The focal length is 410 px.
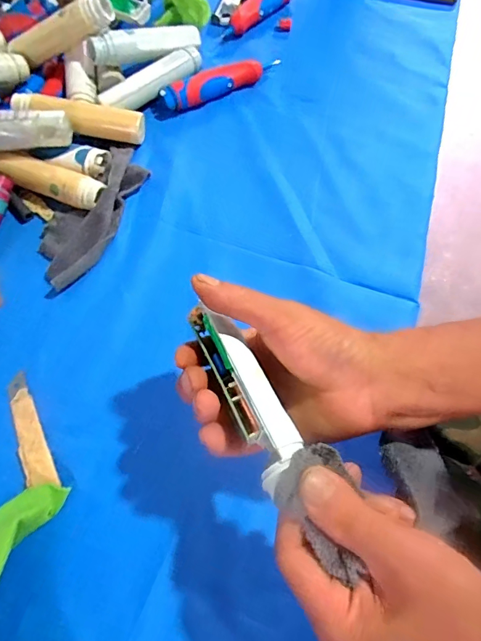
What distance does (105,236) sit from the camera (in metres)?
0.420

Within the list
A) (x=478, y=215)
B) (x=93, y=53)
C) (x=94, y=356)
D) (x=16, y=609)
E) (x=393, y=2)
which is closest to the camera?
(x=16, y=609)

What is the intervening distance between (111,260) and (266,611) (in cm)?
32.7

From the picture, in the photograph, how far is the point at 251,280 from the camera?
41.1 cm

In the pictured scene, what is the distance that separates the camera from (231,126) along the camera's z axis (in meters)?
0.489

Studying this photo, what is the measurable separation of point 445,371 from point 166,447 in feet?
0.725

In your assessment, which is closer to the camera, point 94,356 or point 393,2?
point 94,356

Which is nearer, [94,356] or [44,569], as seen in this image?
[44,569]

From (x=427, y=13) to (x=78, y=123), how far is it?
0.463m

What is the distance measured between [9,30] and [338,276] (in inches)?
19.39

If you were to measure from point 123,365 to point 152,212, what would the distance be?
16.6cm

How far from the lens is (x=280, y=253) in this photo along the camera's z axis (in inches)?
16.16

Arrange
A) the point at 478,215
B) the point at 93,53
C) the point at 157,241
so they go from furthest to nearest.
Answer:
the point at 478,215, the point at 93,53, the point at 157,241

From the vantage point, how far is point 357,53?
525mm

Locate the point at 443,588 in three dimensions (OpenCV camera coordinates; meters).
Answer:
(0.095, 0.126, 0.194)

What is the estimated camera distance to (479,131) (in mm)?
1223

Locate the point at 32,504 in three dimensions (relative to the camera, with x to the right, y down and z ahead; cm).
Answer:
(-16.0, 14.1, 31.8)

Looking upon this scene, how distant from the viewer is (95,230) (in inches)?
16.65

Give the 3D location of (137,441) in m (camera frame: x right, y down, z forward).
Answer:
(-0.087, 0.102, 0.348)

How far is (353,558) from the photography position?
8.19 inches

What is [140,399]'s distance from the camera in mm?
367

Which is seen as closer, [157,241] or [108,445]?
[108,445]

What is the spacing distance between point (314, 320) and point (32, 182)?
0.358m
